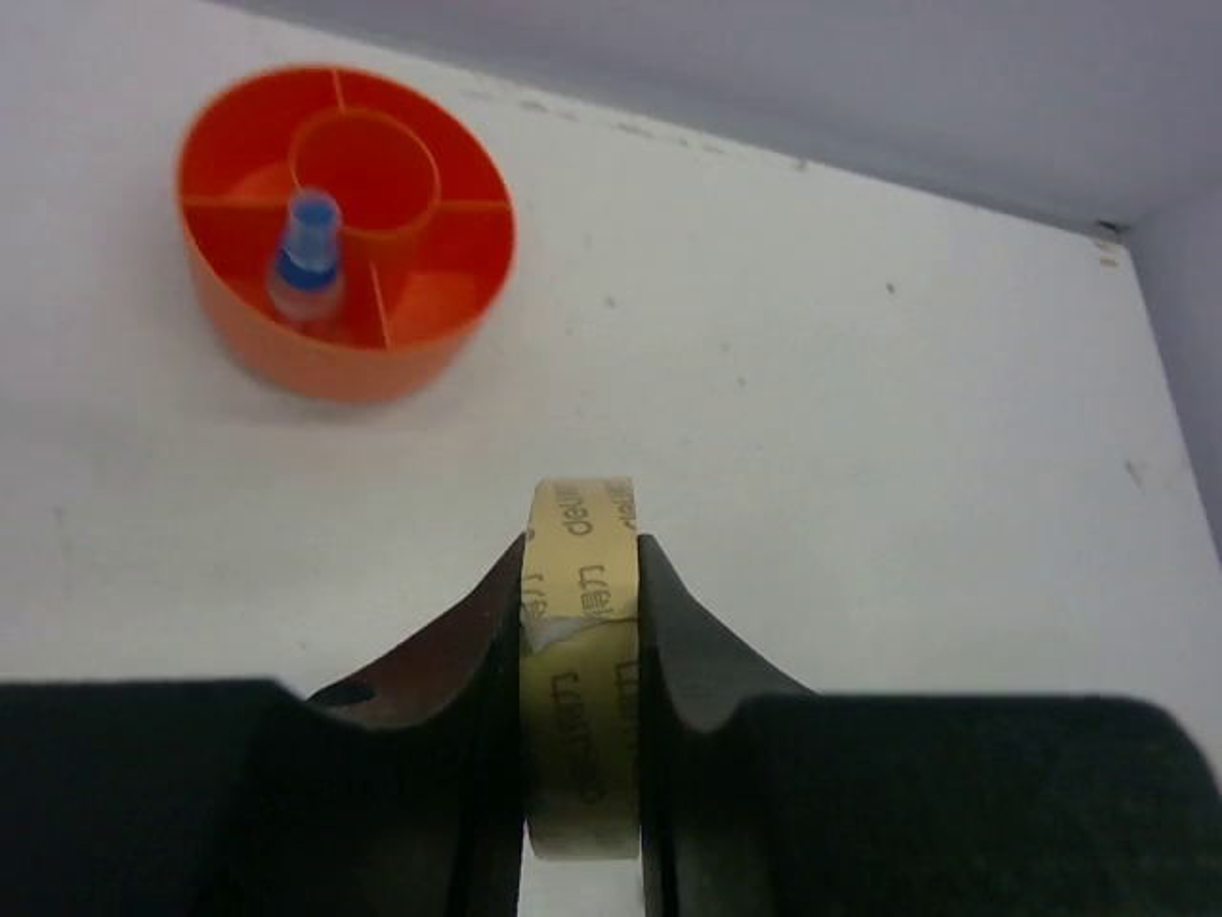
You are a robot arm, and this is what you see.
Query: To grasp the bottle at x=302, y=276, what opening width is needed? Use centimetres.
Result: 2.5
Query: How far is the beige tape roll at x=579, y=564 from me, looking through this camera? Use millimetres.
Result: 128
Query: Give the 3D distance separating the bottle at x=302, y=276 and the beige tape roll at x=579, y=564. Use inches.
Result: 8.3
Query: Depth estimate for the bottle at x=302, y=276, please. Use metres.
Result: 0.281
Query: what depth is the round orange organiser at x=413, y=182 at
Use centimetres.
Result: 34.0
